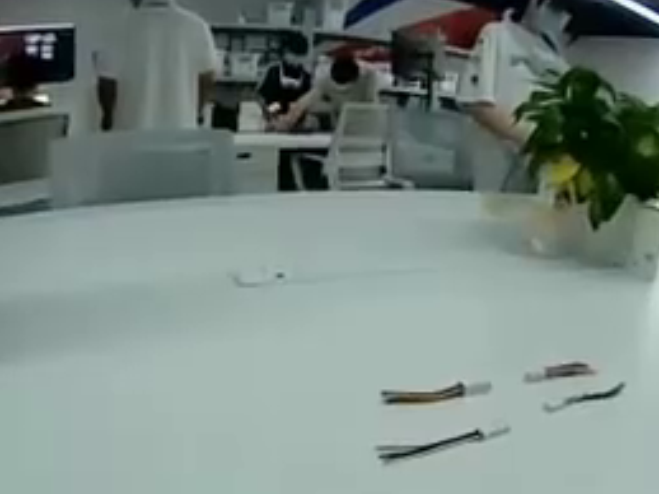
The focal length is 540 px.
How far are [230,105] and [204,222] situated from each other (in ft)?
16.974

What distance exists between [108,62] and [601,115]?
96.72 inches

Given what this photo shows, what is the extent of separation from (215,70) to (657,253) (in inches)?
95.43

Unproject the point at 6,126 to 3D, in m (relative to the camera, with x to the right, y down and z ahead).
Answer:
(-1.298, -0.534, 1.861)

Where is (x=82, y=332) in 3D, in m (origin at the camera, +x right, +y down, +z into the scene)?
(-0.244, 0.077, 0.486)

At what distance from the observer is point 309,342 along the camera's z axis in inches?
19.21

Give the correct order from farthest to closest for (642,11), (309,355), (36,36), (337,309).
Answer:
1. (642,11)
2. (36,36)
3. (337,309)
4. (309,355)

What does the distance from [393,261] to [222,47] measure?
558.9cm

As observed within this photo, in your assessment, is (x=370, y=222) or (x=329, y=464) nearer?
(x=329, y=464)

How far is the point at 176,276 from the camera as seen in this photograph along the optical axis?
65.4 cm

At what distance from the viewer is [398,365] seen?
45.0cm

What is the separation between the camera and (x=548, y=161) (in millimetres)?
828

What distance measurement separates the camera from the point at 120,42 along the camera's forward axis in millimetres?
2455

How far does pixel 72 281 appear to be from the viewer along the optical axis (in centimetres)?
63.4

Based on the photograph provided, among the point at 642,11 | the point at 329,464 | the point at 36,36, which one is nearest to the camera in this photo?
the point at 329,464

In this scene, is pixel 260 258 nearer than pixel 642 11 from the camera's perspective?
Yes

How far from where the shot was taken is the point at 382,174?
3.261m

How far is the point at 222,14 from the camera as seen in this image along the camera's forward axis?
5.630 meters

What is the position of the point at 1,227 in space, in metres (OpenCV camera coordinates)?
(-0.666, -0.062, 0.950)

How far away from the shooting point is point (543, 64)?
5.586 ft

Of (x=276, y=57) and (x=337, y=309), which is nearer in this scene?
(x=337, y=309)

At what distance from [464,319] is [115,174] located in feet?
2.965

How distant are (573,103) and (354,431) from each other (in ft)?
2.299
